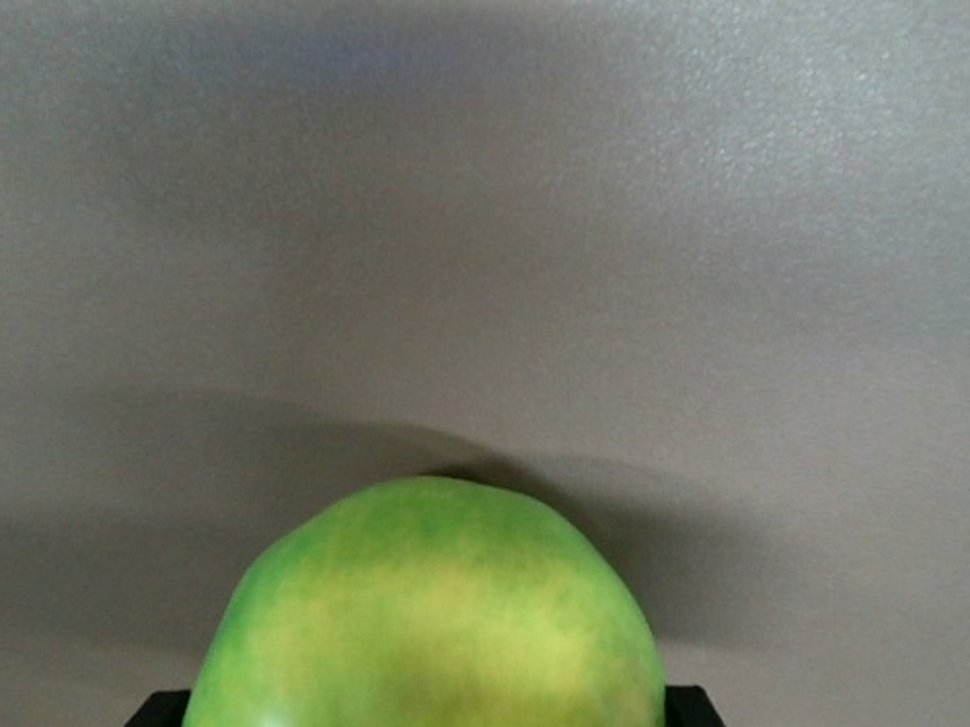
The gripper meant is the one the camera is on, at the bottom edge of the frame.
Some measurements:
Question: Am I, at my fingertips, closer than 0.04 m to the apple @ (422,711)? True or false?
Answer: False.

